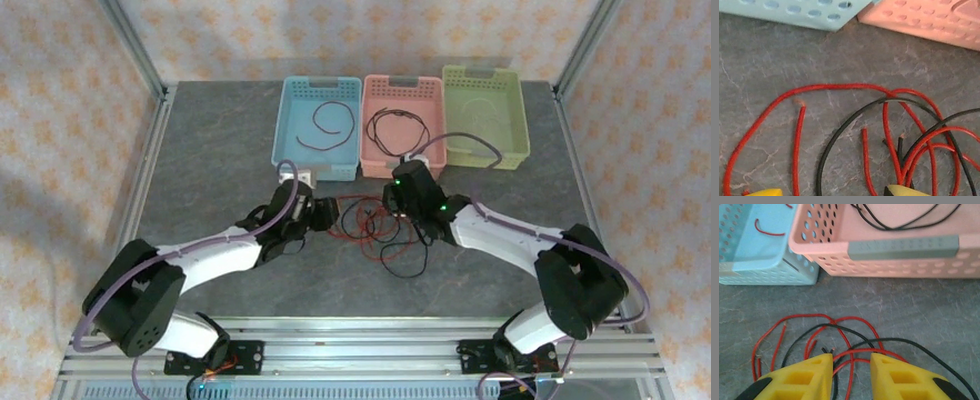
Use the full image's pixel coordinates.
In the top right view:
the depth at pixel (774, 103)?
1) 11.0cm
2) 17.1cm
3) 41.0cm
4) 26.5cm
2
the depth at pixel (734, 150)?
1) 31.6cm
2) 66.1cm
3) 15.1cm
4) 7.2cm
3
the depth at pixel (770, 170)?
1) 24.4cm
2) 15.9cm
2
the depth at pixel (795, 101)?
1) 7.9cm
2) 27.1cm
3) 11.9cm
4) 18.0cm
4
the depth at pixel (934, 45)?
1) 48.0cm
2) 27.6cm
2
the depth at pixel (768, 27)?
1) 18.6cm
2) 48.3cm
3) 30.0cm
1
